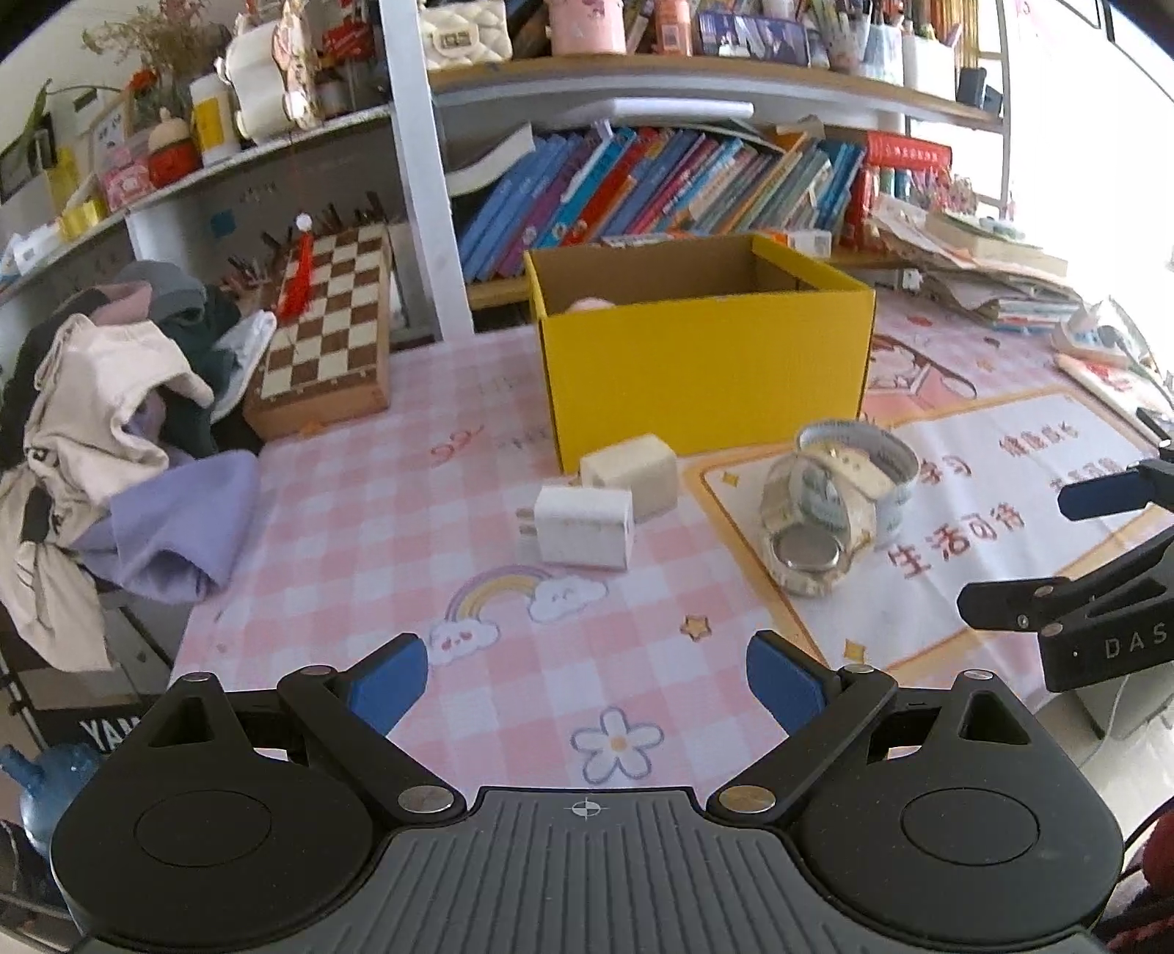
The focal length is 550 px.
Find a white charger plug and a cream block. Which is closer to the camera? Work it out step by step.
White charger plug: at (582, 526), depth ≈ 28.9 cm
Cream block: at (632, 473), depth ≈ 31.8 cm
Depths: 28.9 < 31.8
Closer: white charger plug
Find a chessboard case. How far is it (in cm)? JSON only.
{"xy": [327, 329], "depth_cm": 48.9}
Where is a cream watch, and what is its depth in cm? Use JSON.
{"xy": [811, 546], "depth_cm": 26.4}
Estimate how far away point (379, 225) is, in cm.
56.9
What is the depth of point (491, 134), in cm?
70.1
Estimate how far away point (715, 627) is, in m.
0.27
